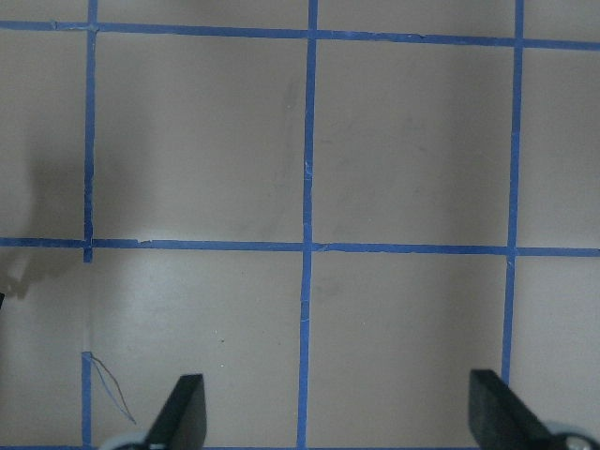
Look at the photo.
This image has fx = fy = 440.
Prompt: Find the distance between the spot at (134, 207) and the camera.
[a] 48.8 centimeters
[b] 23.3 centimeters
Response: [a]

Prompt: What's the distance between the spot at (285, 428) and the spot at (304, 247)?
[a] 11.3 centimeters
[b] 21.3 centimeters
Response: [b]

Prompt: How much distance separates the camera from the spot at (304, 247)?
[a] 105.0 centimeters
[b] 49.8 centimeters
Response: [b]

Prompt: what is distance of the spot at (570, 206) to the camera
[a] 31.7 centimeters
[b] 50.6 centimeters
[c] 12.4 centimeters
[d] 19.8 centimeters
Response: [b]

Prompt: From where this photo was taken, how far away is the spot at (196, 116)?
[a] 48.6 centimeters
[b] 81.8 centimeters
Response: [a]

